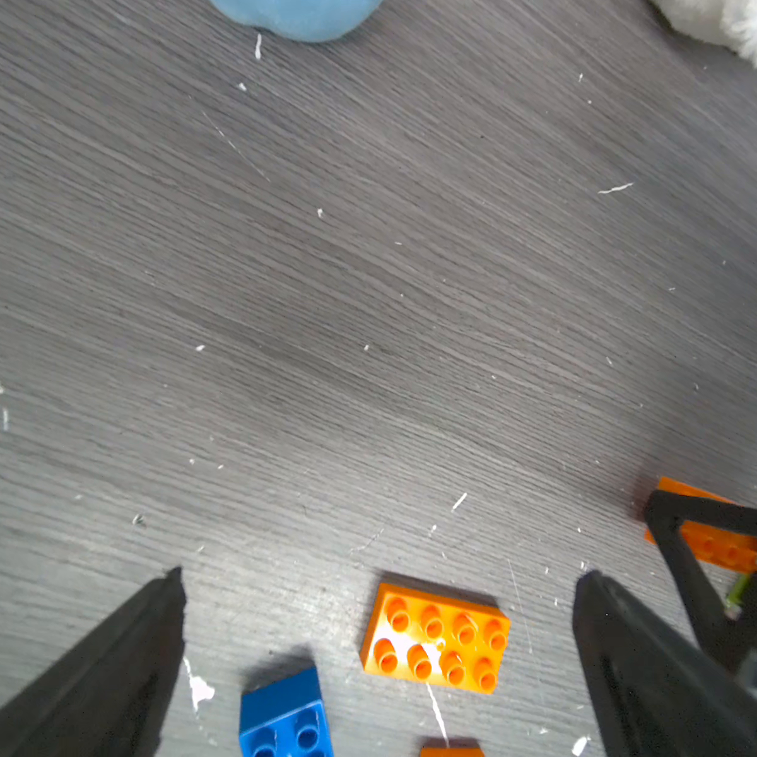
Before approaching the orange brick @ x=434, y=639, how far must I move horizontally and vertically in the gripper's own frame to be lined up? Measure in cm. 2.8cm right / 8.9cm down
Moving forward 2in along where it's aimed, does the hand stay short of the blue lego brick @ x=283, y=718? No
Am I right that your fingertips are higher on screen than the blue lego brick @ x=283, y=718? Yes
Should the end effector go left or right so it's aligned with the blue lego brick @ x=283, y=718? Left
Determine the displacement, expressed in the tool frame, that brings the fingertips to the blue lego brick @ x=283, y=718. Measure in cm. 3.2cm left / 9.2cm down / 2.2cm forward
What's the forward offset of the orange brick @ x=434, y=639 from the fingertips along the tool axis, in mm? 48mm
